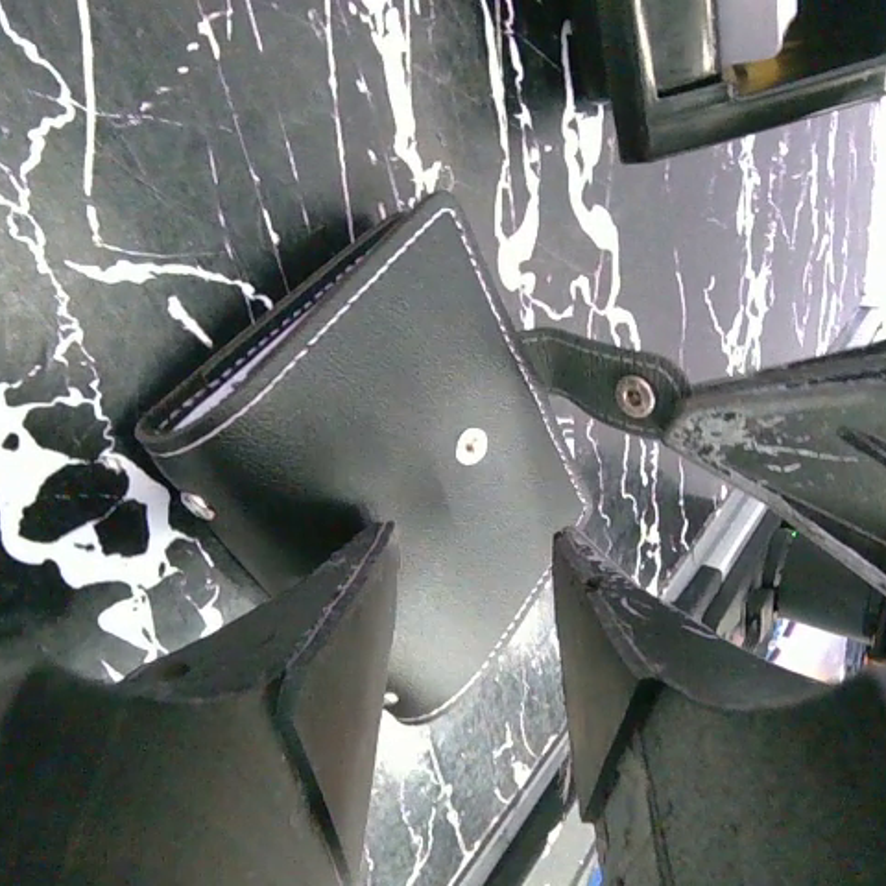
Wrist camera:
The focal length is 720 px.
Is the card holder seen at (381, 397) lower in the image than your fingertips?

No.

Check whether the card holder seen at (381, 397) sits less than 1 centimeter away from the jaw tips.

No.

